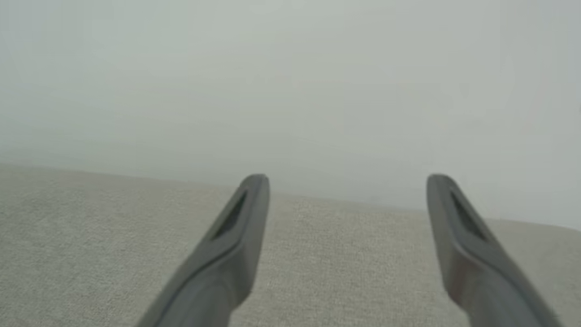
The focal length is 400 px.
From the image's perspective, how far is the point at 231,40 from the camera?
2.067 ft

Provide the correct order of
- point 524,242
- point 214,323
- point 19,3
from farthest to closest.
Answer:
point 19,3 > point 524,242 > point 214,323

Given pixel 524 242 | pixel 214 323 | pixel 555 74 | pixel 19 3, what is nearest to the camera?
pixel 214 323

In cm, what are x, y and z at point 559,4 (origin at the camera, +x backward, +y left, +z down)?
(-50.4, -37.2, -22.2)

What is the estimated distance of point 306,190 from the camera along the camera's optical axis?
695mm

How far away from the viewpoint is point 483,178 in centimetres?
61.8

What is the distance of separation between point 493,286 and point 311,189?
622 millimetres

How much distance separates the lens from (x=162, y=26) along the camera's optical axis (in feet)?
2.132

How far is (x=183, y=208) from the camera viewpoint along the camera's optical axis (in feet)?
1.552

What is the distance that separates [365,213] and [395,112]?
0.692 feet

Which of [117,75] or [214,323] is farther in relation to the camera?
[117,75]

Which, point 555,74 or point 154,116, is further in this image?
point 154,116

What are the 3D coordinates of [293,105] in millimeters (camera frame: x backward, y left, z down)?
(-645, -6, -94)

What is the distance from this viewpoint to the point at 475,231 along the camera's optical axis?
0.083m

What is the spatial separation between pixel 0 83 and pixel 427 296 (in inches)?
32.25

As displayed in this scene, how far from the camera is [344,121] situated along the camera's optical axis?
635 millimetres

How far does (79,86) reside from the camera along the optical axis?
0.729 m

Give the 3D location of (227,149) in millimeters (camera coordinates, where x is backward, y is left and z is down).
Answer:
(-703, 106, -25)

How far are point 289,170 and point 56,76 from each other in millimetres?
435

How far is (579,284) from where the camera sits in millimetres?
352

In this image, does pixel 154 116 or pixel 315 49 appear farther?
pixel 154 116

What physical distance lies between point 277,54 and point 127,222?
0.329 meters

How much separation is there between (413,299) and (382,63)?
37.5cm
